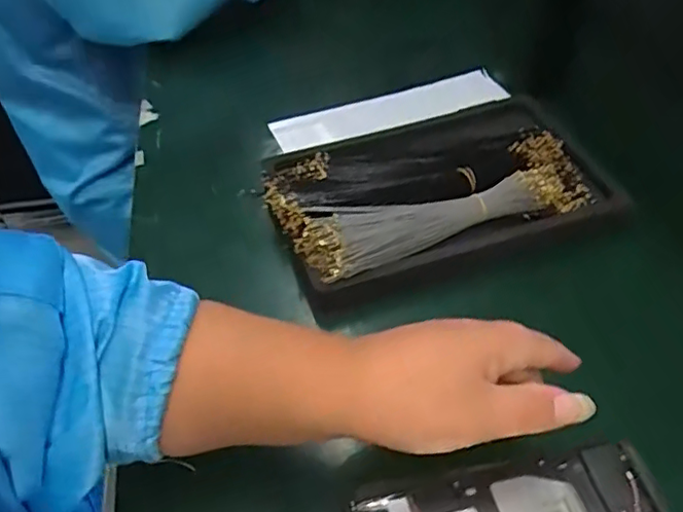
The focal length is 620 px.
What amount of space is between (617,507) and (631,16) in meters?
0.480

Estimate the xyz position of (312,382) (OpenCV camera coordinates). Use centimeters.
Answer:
(-1.2, 5.4, 26.2)

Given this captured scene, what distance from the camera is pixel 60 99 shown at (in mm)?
757

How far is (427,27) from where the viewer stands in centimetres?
93.5

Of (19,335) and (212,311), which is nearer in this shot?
(19,335)

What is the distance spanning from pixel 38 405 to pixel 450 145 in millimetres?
373

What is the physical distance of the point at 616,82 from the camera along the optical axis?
25.33 inches

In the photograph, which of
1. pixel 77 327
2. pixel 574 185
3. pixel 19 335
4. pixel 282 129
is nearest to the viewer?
pixel 19 335

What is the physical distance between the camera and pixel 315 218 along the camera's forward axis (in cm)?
43.5

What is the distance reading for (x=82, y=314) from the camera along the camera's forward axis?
0.874 ft

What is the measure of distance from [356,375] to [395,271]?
0.160m

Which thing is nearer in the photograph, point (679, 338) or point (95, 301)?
point (95, 301)

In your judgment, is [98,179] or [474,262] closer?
[474,262]

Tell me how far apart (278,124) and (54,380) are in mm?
368

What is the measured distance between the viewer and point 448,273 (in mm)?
435

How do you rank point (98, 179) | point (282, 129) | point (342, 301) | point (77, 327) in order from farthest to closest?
point (98, 179), point (282, 129), point (342, 301), point (77, 327)

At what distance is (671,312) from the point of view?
0.564 metres

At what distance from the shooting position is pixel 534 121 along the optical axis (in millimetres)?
531

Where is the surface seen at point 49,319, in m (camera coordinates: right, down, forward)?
(-0.118, 0.026, 0.250)

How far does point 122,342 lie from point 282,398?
73 millimetres

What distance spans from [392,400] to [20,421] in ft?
0.497

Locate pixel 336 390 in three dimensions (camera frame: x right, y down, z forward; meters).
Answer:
(-0.002, 0.057, 0.264)

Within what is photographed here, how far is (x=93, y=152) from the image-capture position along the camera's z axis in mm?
833
